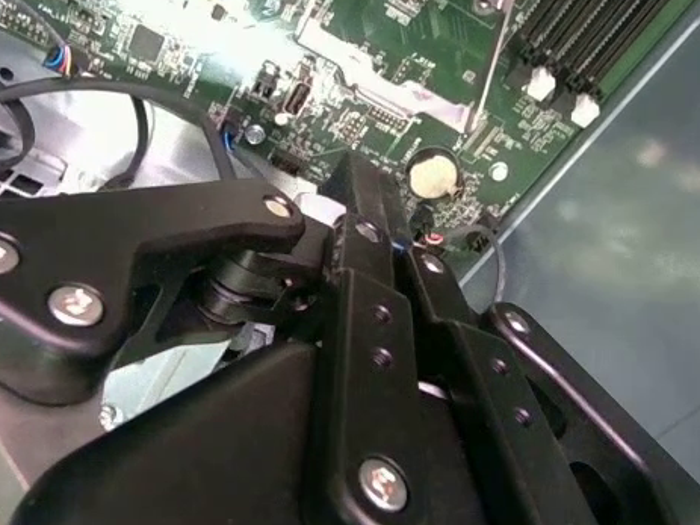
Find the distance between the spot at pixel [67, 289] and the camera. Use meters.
approximately 0.069 m
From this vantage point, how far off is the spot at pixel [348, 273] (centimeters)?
approximately 10.1 cm
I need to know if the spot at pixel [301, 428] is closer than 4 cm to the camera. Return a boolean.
false
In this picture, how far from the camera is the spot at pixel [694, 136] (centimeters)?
approximately 21.8 cm
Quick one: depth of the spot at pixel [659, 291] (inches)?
approximately 10.5 in
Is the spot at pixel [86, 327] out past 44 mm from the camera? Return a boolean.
true
